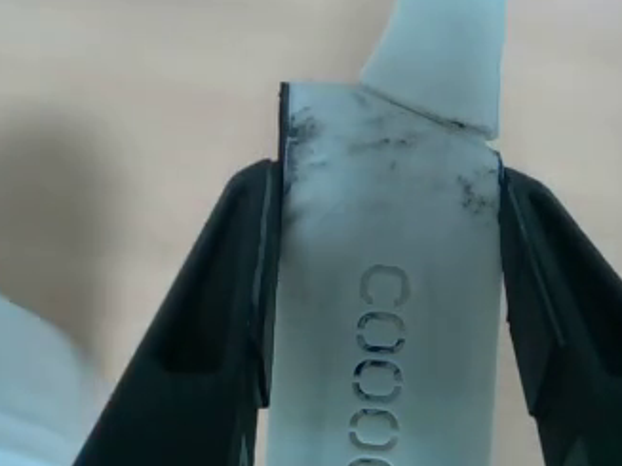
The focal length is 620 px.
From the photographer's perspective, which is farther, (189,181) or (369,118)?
(189,181)

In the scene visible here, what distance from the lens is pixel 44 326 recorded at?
37.1cm

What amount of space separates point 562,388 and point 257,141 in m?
0.406

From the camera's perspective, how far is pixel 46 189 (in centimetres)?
47.3

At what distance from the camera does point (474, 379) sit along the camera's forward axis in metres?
0.119

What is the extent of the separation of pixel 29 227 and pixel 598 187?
1.351ft

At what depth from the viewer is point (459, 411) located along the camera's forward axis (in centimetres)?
11.9

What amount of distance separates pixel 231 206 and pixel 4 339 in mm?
239

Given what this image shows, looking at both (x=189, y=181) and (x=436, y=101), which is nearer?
(x=436, y=101)

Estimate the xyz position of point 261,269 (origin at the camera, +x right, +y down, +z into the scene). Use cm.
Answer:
(-0.8, 0.6, 10.1)

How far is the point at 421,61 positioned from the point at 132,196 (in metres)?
0.375

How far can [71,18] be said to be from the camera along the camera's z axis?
56.7 cm

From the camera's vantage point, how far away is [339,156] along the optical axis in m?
0.119

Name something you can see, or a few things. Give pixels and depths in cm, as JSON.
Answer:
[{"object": "knife", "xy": [390, 335], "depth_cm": 11.8}]

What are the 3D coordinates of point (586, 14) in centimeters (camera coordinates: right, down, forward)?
(24.2, -19.3, 52.5)

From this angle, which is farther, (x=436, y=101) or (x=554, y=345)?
(x=436, y=101)

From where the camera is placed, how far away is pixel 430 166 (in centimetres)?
11.9

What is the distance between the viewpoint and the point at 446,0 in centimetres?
11.9
